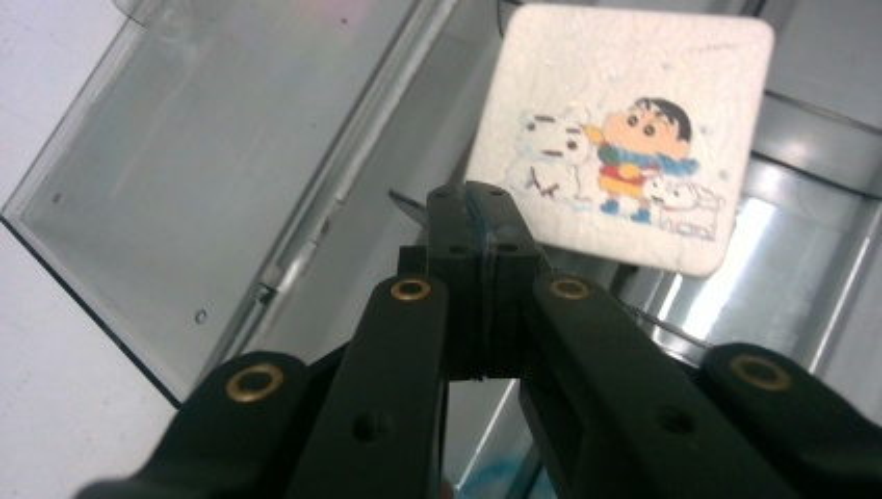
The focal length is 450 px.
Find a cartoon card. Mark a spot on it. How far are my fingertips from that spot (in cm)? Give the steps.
Where the fingertips would meet: at (461, 230), depth ≈ 10.8 cm
Cartoon card: at (623, 109), depth ≈ 10.0 cm
Ahead = object depth − fingertip depth = 10.0 − 10.8 = -0.8 cm
Right of the fingertips ≈ 3.6 cm
Down from the fingertips ≈ -2.7 cm
Straight-line distance = √(ahead² + right² + down²) = √((-0.8)² + 3.6² + (-2.7)²) = 4.6 cm
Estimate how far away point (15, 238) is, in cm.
15.4
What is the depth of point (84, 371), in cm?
14.2
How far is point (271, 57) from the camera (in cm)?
15.3
